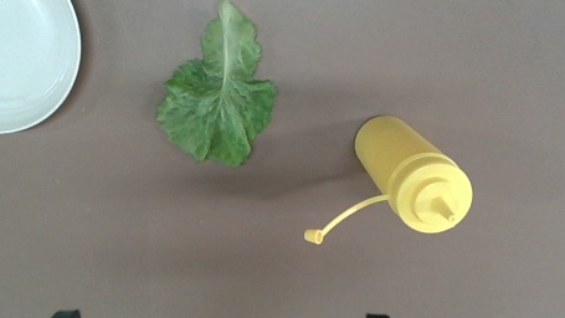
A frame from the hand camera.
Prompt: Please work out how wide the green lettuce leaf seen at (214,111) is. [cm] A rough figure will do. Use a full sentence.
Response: A grasp on the green lettuce leaf seen at (214,111) requires a jaw opening of about 11 cm.

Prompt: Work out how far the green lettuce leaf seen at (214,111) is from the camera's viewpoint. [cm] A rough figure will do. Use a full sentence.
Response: The green lettuce leaf seen at (214,111) appears at a camera distance of 51 cm.

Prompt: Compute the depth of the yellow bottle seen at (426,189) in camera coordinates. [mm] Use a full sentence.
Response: The distance from the camera to the yellow bottle seen at (426,189) is 373 mm.

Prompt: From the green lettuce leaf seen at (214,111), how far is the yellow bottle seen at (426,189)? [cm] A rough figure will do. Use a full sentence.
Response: From the green lettuce leaf seen at (214,111) to the yellow bottle seen at (426,189) it is 24 cm.

